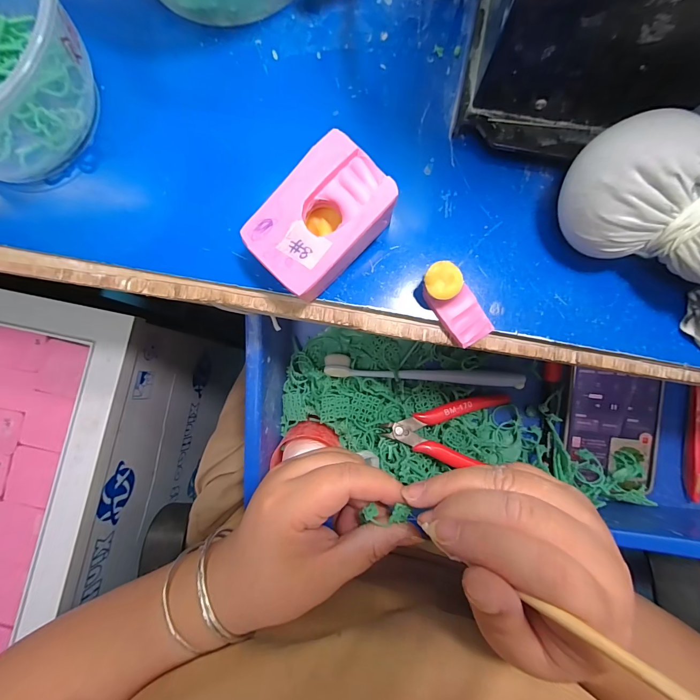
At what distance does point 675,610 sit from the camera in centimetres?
30.7

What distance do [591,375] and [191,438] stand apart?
0.527m

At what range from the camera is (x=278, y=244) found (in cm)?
16.8

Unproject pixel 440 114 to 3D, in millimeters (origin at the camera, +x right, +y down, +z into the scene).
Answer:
(53, -138, 202)

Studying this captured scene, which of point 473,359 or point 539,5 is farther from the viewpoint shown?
point 473,359

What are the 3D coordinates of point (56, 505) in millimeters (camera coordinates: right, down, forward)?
(-289, 153, 342)

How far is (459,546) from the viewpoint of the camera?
13.5 centimetres

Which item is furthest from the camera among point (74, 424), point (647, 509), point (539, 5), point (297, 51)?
point (74, 424)

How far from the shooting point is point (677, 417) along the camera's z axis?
1.039 ft

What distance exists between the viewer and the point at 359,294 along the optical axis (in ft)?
0.638

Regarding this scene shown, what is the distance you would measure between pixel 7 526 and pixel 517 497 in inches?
20.10

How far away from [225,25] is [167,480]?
19.99 inches

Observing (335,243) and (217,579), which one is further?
(217,579)

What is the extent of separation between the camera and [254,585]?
168 millimetres

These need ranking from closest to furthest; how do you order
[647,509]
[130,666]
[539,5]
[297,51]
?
[539,5], [130,666], [297,51], [647,509]

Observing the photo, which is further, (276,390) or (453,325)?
(276,390)

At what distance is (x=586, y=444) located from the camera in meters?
0.315

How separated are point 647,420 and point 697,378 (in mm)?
150

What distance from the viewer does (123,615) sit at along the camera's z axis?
0.641 feet

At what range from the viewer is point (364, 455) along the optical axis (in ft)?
0.962

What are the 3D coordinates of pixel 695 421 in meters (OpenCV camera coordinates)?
(0.303, 0.063, 0.304)

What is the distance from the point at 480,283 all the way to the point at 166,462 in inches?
18.71

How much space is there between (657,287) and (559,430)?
174 millimetres
